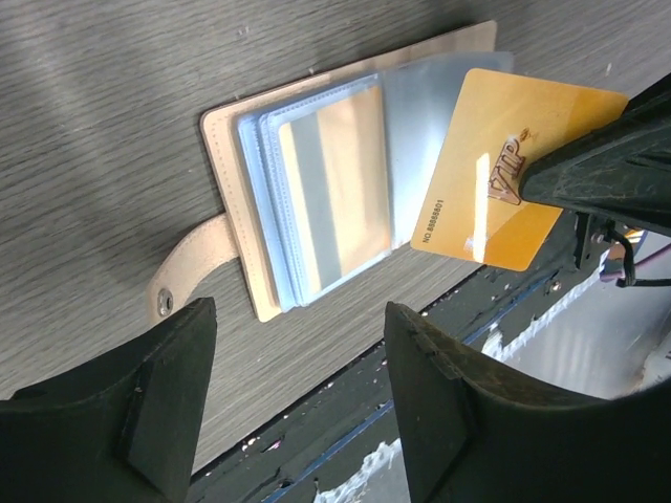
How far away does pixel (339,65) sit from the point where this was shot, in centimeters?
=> 19.2 centimeters
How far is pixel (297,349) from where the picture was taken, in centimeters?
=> 24.8 centimeters
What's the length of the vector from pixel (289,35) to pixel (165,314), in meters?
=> 0.115 meters
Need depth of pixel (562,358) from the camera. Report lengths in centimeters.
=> 51.9 centimeters
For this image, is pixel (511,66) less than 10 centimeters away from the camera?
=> no
